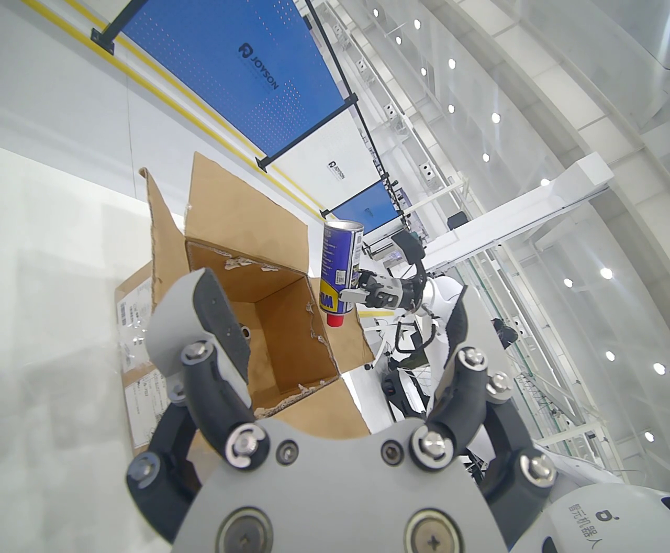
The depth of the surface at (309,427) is 0.345 meters.
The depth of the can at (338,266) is 0.409 meters.
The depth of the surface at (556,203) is 5.184 meters.
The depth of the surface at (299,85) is 1.951 meters.
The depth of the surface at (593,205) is 5.261 meters.
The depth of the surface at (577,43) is 4.414 meters.
